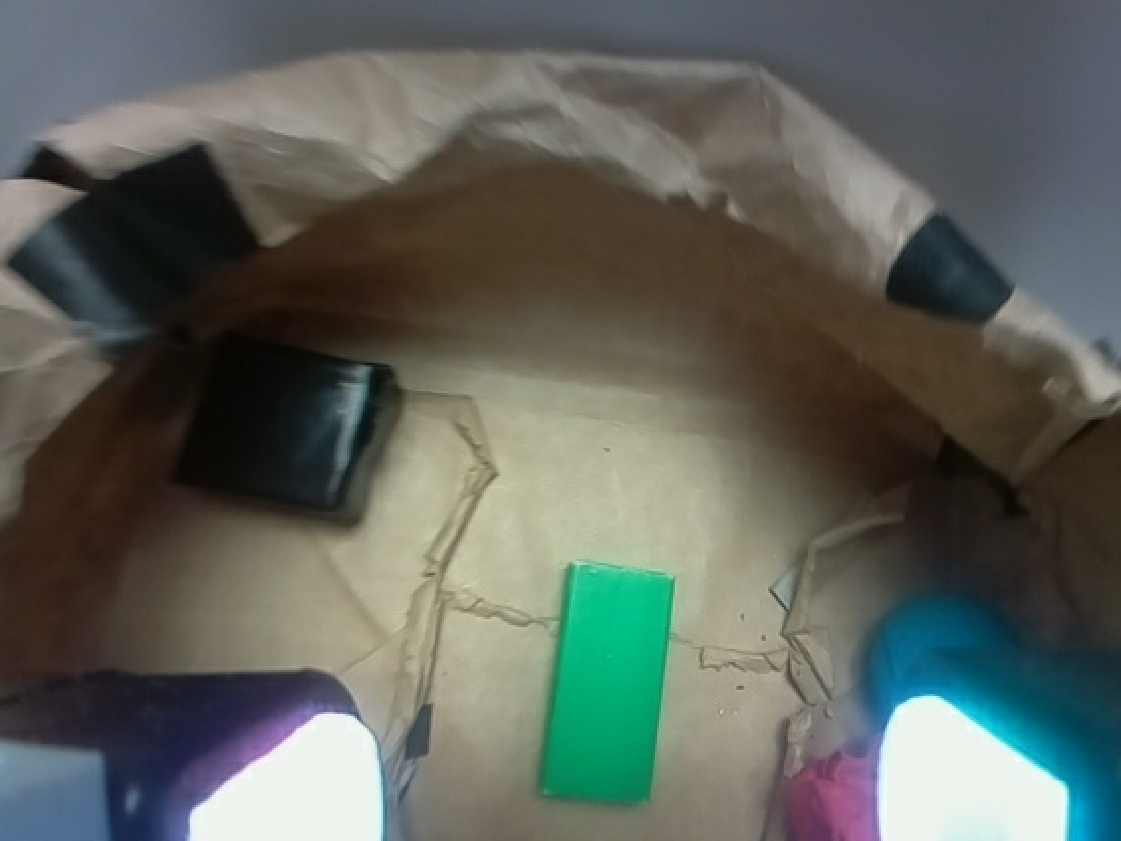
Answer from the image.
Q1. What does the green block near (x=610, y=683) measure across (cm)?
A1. approximately 3.1 cm

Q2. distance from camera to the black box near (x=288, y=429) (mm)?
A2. approximately 177 mm

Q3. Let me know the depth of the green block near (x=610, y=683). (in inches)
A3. approximately 6.9 in

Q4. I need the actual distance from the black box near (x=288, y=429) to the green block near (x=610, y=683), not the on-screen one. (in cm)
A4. approximately 11.2 cm

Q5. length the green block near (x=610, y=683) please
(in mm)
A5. approximately 62 mm

